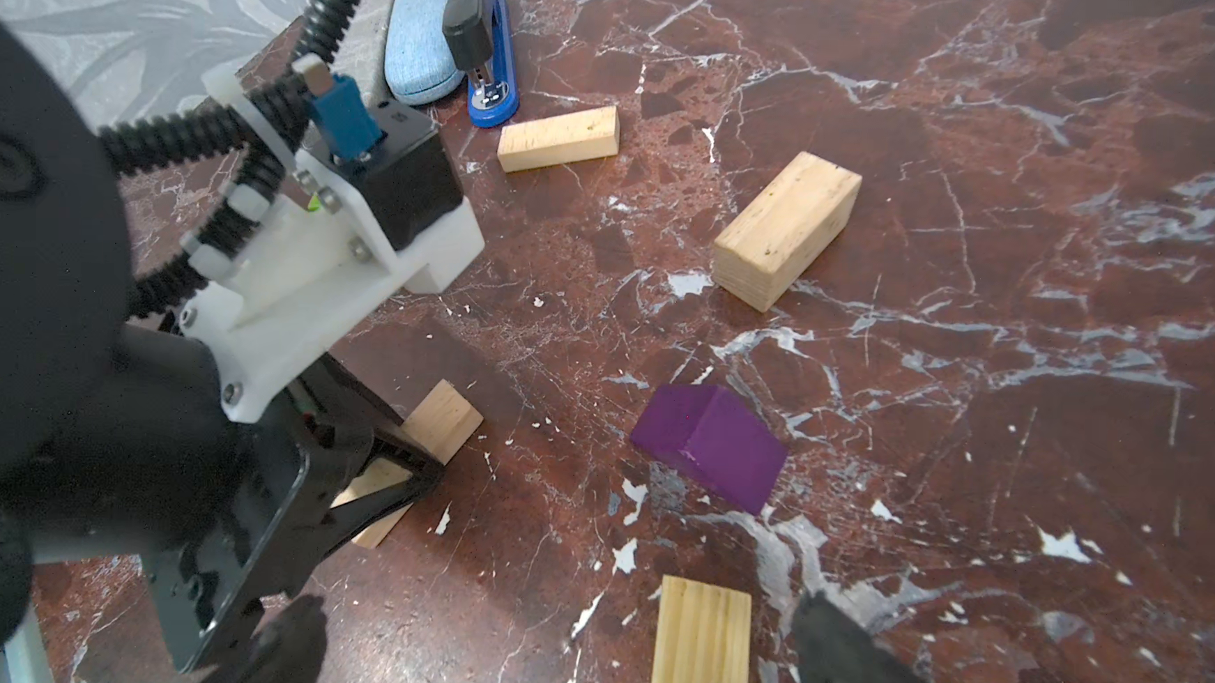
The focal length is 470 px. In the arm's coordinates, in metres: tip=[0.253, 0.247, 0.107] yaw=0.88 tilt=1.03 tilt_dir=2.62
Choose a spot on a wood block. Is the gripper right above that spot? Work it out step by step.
Wood block: at (699, 667)
Spot straight below the gripper: (624, 634)
Offset right in the image ≈ 0.026 m
Offset up in the image ≈ -0.010 m
Image right, in the arm's axes = (cos(yaw), sin(yaw)) = (cos(0.88), sin(0.88)) = (0.637, 0.771)
Image up, in the arm's axes = (-sin(yaw), cos(yaw)) = (-0.771, 0.637)
Move = offset right × image right + offset up × image up = 0.026 × (0.637, 0.771) + (-0.010) × (-0.771, 0.637) = (0.024, 0.014) m
Goal = tip + move = (0.253, 0.247) + (0.024, 0.014) = (0.277, 0.261) m
Length of the move = √(0.024² + 0.014²) = 0.028 m
Lined up (within 0.02 m)? 0.028 ≥ 0.02, so no
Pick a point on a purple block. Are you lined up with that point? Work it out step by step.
Purple block: at (710, 446)
Spot straight below the gripper: (624, 634)
Offset right in the image ≈ 0.040 m
Offset up in the image ≈ 0.055 m
Image right, in the arm's axes = (cos(yaw), sin(yaw)) = (cos(0.88), sin(0.88)) = (0.637, 0.771)
Image up, in the arm's axes = (-sin(yaw), cos(yaw)) = (-0.771, 0.637)
Move = offset right × image right + offset up × image up = 0.040 × (0.637, 0.771) + 0.055 × (-0.771, 0.637) = (-0.017, 0.066) m
Goal = tip + move = (0.253, 0.247) + (-0.017, 0.066) = (0.236, 0.313) m
Length of the move = √((-0.017)² + 0.066²) = 0.068 m
Lined up (within 0.02 m)? 0.068 ≥ 0.02, so no
